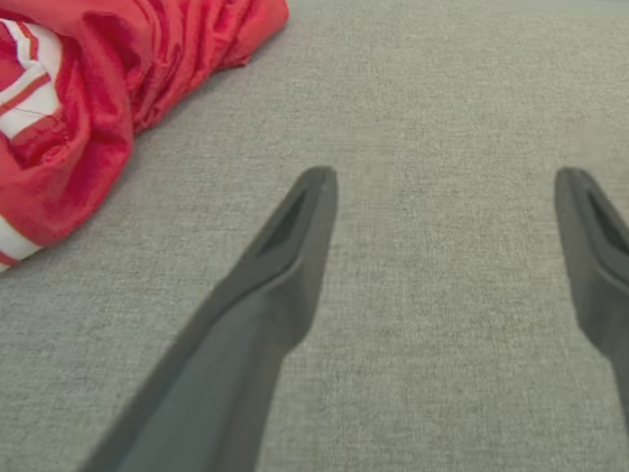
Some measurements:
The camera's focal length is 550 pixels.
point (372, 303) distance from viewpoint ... 0.204 m.
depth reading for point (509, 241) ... 0.216 m.
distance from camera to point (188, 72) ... 0.280 m.
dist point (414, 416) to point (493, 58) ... 0.223 m.
